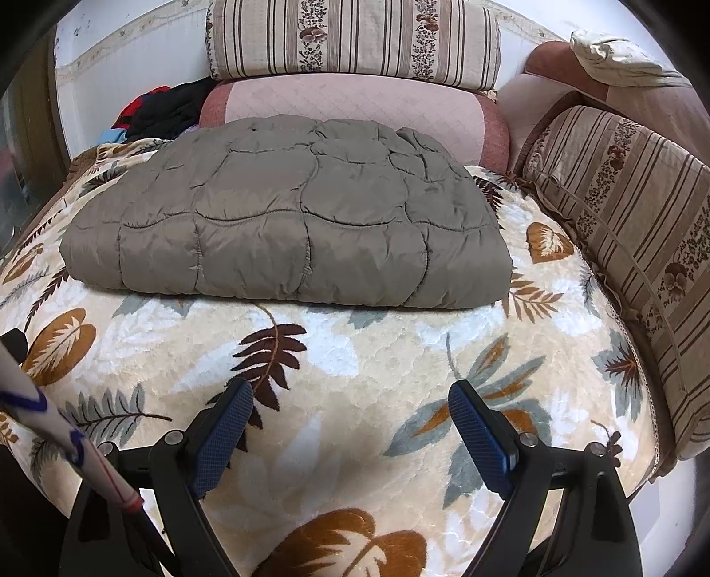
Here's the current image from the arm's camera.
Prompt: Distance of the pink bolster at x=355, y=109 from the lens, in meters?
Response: The estimated depth of the pink bolster at x=355, y=109 from the camera is 0.490 m.

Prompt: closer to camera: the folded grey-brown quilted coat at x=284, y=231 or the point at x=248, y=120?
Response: Looking at the folded grey-brown quilted coat at x=284, y=231 and the point at x=248, y=120, what sits nearer the lens is the folded grey-brown quilted coat at x=284, y=231.

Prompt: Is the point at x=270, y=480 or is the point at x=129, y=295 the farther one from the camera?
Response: From the camera's viewpoint, the farther of the point at x=270, y=480 and the point at x=129, y=295 is the point at x=129, y=295.

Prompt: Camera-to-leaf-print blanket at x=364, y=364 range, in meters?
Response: From the viewpoint of this photo, the leaf-print blanket at x=364, y=364 is 0.228 m away.

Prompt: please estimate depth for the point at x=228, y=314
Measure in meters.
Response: The image puts the point at x=228, y=314 at a depth of 0.248 m.

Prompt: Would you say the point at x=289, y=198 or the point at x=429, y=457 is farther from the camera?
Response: Between the point at x=289, y=198 and the point at x=429, y=457, the object deeper in the scene is the point at x=289, y=198.

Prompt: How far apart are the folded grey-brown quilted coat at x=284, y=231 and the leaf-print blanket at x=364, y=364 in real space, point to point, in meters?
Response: The estimated distance from the leaf-print blanket at x=364, y=364 to the folded grey-brown quilted coat at x=284, y=231 is 0.128 m.

